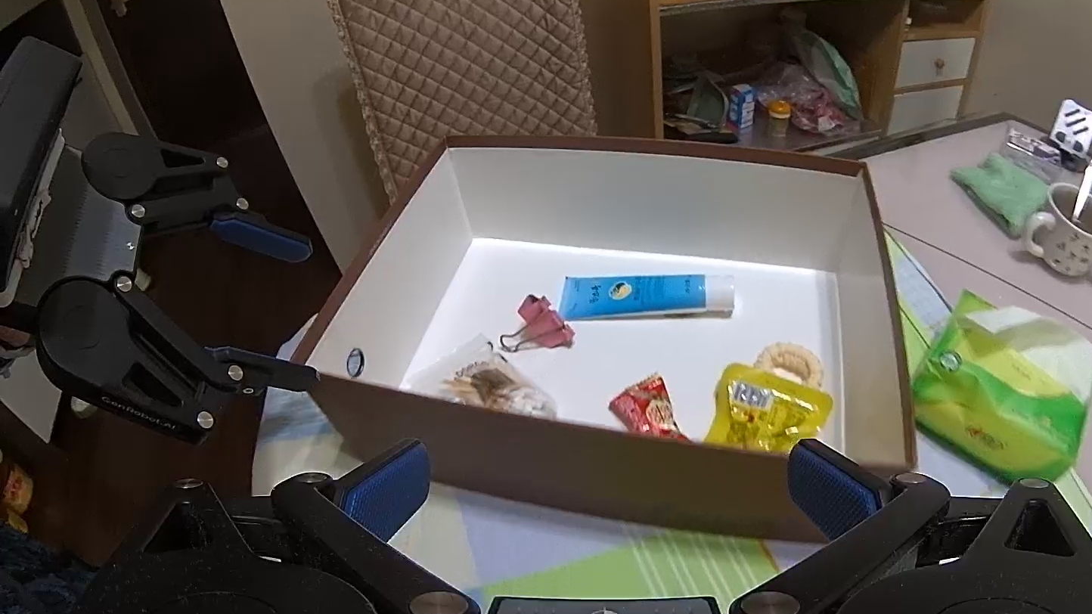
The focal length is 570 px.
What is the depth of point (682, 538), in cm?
32.8
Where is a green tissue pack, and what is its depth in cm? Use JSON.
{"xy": [1002, 386], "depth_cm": 30.0}
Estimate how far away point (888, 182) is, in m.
0.555
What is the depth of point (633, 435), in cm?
24.9
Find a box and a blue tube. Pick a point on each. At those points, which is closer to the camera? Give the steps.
Box: at (497, 219), depth ≈ 50.2 cm
Blue tube: at (590, 298), depth ≈ 45.6 cm
Comparison: 45.6 < 50.2
Closer: blue tube
